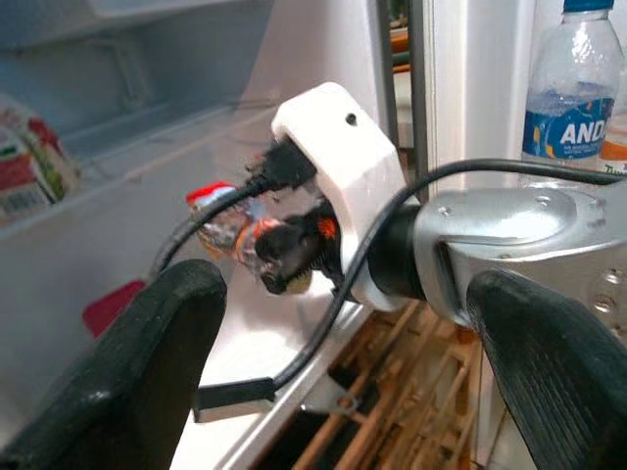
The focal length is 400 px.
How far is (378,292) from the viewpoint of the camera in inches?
7.45

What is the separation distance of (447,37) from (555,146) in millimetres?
115

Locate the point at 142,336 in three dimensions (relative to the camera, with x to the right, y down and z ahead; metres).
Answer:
(-0.028, 0.016, 0.065)

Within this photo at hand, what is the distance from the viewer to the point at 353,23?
1.089 feet

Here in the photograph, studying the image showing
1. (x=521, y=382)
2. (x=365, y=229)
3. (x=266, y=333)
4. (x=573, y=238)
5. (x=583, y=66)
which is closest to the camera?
(x=521, y=382)

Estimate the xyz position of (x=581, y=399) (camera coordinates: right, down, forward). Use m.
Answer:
(0.042, 0.026, 0.062)

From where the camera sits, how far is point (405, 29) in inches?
12.45

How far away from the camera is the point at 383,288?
7.32 inches

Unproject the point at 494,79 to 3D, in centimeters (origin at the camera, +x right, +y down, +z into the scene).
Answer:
(13.0, -11.4, 29.0)

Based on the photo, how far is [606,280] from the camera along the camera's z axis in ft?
0.419

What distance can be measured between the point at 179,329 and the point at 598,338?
72 millimetres

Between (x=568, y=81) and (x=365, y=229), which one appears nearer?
(x=365, y=229)

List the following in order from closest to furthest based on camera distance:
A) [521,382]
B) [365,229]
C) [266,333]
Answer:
[521,382] < [365,229] < [266,333]

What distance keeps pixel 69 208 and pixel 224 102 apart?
211mm

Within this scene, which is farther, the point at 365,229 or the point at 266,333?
the point at 266,333

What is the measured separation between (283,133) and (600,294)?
0.416 ft

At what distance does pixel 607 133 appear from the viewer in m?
0.306

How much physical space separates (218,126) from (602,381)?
39.6cm

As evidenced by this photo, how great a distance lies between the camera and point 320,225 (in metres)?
0.186

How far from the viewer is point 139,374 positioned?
0.199 feet

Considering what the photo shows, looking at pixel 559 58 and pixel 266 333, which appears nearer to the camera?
pixel 559 58

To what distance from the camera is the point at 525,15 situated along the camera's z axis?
0.250 m

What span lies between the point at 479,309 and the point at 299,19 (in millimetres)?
340
